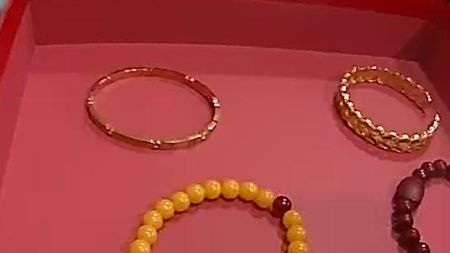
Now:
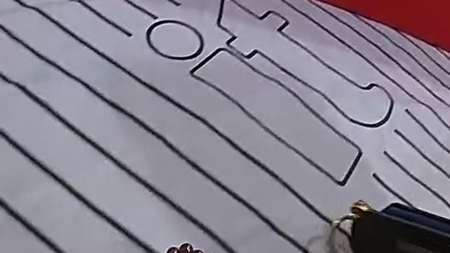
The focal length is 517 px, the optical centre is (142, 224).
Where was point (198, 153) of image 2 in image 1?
out of view
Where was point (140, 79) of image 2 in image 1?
out of view
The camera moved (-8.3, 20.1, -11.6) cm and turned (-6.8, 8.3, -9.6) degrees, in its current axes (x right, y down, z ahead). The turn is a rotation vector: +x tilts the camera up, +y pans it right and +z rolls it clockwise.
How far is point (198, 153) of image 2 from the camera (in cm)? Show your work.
Same point in image 1: out of view, so can't triangulate
Depth by eye ≈ 18.1 cm
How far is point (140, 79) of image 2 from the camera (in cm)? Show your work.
Same point in image 1: out of view, so can't triangulate
Depth by eye ≈ 19.3 cm
